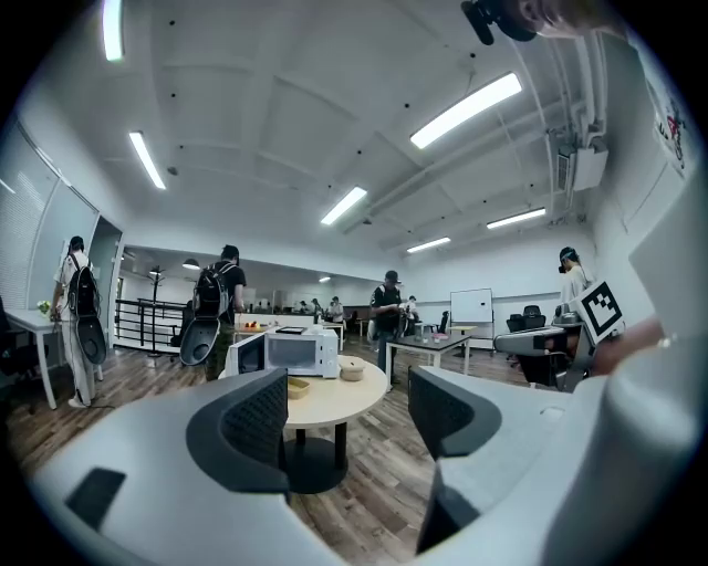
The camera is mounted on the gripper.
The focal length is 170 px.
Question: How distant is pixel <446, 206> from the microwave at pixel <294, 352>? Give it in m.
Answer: Best guess: 4.11 metres.

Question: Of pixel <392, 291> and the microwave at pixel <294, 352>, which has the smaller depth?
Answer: The microwave at pixel <294, 352> is nearer the lens.

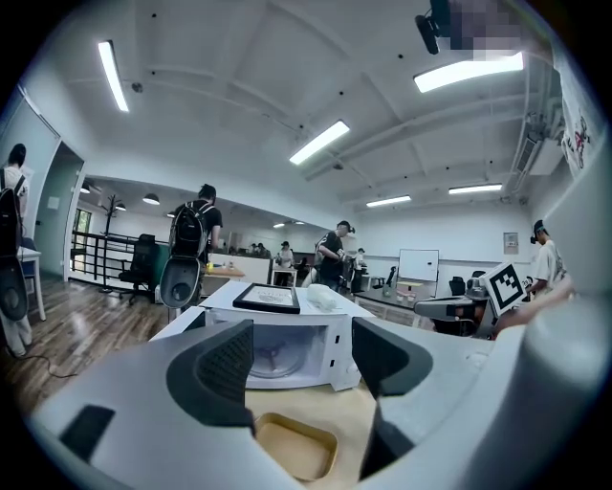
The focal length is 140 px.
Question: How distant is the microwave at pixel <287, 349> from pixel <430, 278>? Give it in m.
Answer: Best guess: 4.70 metres.

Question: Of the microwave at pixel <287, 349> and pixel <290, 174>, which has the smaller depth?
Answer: The microwave at pixel <287, 349> is nearer the lens.

